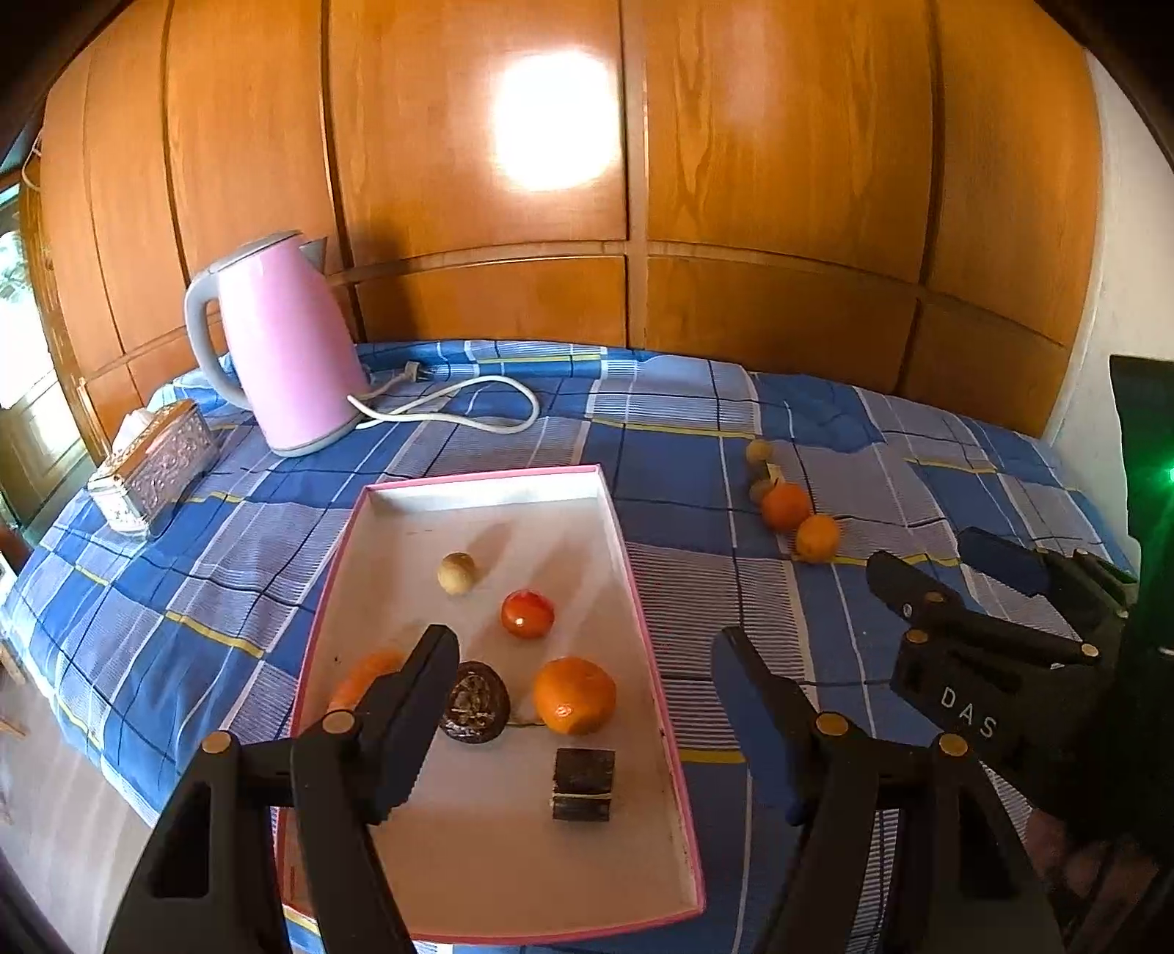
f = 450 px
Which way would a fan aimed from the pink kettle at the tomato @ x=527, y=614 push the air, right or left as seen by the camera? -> Right.
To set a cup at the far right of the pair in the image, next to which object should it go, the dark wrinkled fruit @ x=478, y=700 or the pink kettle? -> The dark wrinkled fruit.
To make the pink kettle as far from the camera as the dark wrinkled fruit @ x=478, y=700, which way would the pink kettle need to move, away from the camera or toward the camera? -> Toward the camera.
